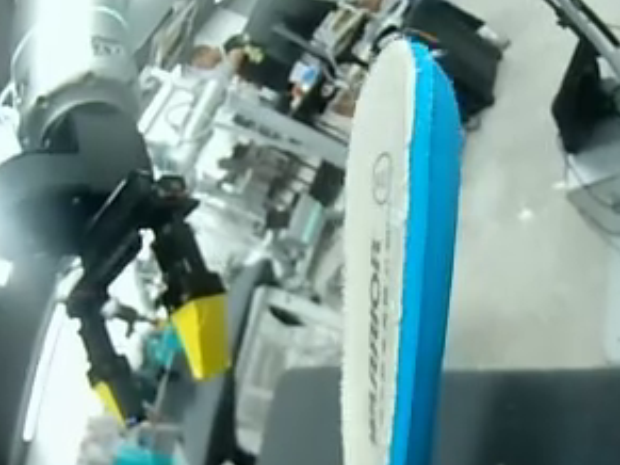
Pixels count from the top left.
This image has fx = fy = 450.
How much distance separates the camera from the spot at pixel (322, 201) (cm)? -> Roughly 253.5cm.
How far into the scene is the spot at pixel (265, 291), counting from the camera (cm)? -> The camera is 139.3cm from the spot at pixel (265, 291).
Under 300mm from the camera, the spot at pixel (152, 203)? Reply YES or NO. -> YES
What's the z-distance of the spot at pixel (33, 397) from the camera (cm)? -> Depth: 407.7cm.
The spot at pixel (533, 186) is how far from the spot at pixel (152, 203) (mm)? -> About 1520mm.
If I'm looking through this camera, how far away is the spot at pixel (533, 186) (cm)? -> Approximately 146.5cm.
